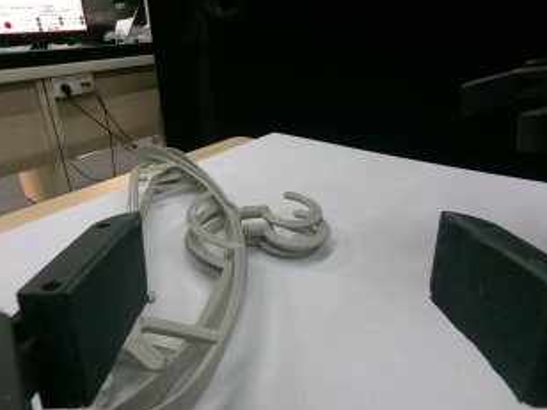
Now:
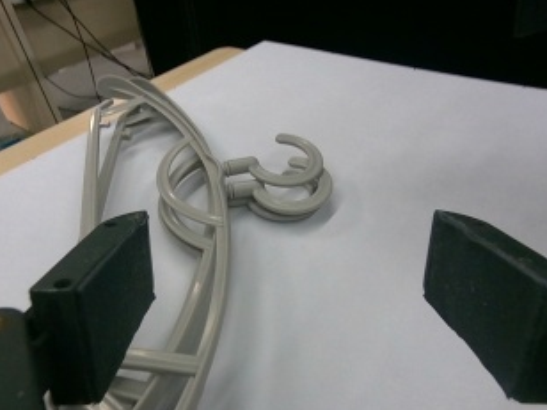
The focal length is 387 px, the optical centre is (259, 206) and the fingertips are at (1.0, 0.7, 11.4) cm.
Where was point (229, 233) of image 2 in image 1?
[245, 259]
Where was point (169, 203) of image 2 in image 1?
[196, 232]
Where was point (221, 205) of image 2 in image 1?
[239, 235]
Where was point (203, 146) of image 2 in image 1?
[224, 197]
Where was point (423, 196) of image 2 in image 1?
[406, 244]
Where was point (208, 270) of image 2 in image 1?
[227, 281]
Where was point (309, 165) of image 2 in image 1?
[311, 215]
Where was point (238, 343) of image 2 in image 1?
[249, 338]
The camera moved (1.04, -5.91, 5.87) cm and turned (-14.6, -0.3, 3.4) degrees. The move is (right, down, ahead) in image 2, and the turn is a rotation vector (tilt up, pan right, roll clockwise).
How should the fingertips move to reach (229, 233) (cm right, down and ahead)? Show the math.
Same point in image 1: (245, 259)
Lens distortion: small
Corrected for the turn = (245, 259) rotated by (14.6, 0.3, -3.4) degrees = (247, 161)
Disparity in y = 161 − 233 = -72 px
Pixels from centre = 161 − 206 = -45 px
Depth = (focal length × move down − pixels from centre × move ahead) / disparity = (387 × (-5.91) − (-45) × 5.87) / (-72) = (-2287.17 − (-264.15)) / (-72) = -2023.02 / (-72) = 28.1 cm
Right of the camera = (x − centre x) × depth / focal length = (229 − 259) × 28.1 / 387 = -2.2 cm
Down from the camera = (y − centre y) × depth / focal length = (233 − 206) × 28.1 / 387 = 2.0 cm
From the fingertips = (right, down, depth) − fingertips = (-2.2, 2.0, 28.1) − (1.0, 0.7, 11.4) = (-3.2, 1.3, 16.7) cm
Would closing now pinch that exact spot? no
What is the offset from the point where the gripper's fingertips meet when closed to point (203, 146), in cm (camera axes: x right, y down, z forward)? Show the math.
Same point in image 1: (224, 197)
Lens distortion: small
Corrected for the turn = (224, 197) rotated by (14.6, 0.3, -3.4) degrees = (221, 98)
Disparity in y = 98 − 146 = -48 px
Pixels from centre = 98 − 206 = -108 px
Depth = (focal length × move down − pixels from centre × move ahead) / disparity = (387 × (-5.91) − (-108) × 5.87) / (-48) = (-2287.17 − (-633.96)) / (-48) = -1653.21 / (-48) = 34.4 cm
Right of the camera = (x − centre x) × depth / focal length = (203 − 259) × 34.4 / 387 = -5.0 cm
Down from the camera = (y − centre y) × depth / focal length = (146 − 206) × 34.4 / 387 = -5.3 cm
From the fingertips = (right, down, depth) − fingertips = (-5.0, -5.3, 34.4) − (1.0, 0.7, 11.4) = (-6.0, -6.0, 23.0) cm
Would closing now pinch that exact spot? no
